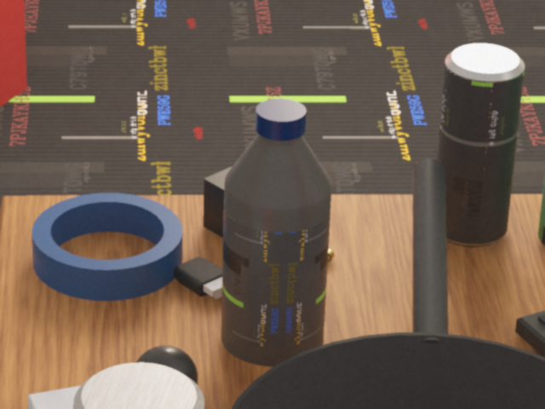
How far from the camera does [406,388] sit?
119.0 cm

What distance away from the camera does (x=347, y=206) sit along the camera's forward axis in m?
1.411

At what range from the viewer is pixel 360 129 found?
114.98 inches

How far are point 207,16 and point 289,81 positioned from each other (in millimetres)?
265

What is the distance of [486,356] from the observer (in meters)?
1.185

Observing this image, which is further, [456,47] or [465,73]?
[456,47]

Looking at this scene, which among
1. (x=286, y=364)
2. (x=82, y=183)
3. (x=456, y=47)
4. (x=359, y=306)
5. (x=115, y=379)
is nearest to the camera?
(x=115, y=379)

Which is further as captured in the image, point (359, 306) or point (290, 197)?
point (359, 306)

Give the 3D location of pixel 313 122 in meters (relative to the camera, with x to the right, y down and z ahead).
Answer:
(0.061, -0.122, 2.935)

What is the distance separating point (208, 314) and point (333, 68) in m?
1.836

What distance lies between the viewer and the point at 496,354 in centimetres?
118.4

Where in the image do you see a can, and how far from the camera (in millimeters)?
[479, 141], 1322 millimeters

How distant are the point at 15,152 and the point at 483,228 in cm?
155.6

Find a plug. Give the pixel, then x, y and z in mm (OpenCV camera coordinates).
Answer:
(200, 277), at (-47, 48, 1303)

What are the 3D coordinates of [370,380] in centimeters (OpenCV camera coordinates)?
(5.9, 10.5, 118.6)

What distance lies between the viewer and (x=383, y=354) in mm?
1188

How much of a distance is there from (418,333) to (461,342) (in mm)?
27

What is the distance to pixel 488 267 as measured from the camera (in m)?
1.346

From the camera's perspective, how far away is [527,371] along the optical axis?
46.29 inches
